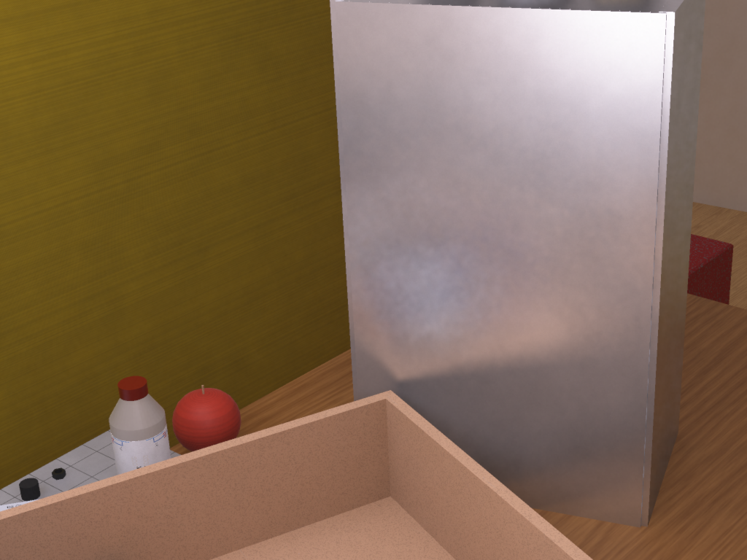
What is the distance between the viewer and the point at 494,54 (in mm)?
1104

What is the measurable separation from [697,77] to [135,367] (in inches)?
37.61

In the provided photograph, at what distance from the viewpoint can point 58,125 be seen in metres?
1.623

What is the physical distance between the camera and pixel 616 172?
110.6 cm

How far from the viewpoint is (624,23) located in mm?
1051

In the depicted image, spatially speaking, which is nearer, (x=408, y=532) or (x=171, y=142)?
(x=408, y=532)

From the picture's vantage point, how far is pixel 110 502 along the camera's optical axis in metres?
1.148

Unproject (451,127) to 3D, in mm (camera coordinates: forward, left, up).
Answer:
(1147, -71, 140)

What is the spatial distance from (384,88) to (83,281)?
713 mm

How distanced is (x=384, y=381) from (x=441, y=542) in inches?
6.84

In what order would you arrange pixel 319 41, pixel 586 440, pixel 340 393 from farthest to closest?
pixel 319 41 > pixel 340 393 > pixel 586 440

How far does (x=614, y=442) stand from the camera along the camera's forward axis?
1.217m

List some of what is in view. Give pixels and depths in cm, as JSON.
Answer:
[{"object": "cap", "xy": [29, 489], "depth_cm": 133.1}, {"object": "bottle", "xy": [138, 427], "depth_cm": 128.6}]

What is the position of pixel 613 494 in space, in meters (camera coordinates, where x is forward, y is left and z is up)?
(1.241, -0.238, -0.213)

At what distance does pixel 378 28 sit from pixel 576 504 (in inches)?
20.19

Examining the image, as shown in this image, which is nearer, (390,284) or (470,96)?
(470,96)

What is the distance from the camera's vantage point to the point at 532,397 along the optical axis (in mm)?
1231

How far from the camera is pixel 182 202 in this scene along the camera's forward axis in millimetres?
1815
